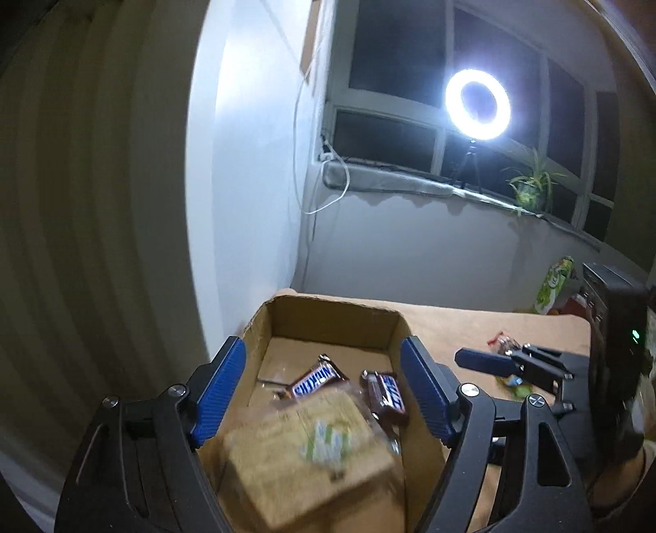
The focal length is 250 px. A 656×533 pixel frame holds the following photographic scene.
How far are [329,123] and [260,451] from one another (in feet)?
4.977

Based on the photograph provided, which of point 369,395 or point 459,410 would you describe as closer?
point 459,410

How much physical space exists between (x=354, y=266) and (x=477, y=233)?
463 millimetres

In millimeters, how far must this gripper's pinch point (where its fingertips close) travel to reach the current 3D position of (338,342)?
195

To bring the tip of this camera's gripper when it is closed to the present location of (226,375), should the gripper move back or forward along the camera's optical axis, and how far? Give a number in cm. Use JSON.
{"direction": "back", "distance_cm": 3.7}

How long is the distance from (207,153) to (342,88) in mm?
1465

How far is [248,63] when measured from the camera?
0.479ft

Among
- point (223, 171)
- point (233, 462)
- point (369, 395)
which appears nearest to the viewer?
point (233, 462)

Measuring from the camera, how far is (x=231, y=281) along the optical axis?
0.709 ft

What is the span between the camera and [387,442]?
156 mm

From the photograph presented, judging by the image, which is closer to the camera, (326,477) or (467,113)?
(326,477)

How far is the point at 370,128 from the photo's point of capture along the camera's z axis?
1314 millimetres

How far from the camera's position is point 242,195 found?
0.217 m

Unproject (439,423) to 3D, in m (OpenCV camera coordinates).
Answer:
(0.040, 0.051, 0.069)

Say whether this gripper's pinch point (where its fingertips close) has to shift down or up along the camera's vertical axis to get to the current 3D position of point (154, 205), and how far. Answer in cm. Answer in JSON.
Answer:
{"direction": "up", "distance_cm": 7.1}

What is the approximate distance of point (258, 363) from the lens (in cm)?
26.2

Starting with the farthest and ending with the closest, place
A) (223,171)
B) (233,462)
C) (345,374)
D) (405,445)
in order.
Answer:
1. (345,374)
2. (405,445)
3. (223,171)
4. (233,462)

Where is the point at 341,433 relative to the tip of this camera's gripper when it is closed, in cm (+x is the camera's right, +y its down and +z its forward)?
(1.4, 8.0, 2.4)

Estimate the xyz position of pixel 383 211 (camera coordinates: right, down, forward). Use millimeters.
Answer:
(190, -195, 763)

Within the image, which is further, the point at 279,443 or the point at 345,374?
the point at 345,374

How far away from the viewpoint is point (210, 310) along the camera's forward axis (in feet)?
0.528

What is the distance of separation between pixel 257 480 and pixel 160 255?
0.153 metres

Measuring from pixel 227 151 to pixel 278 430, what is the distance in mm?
201

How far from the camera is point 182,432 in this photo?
0.055 meters

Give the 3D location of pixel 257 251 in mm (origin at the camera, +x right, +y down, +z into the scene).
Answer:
(-81, -27, 306)

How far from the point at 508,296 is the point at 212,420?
1.169m

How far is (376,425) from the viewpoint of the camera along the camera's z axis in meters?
0.164
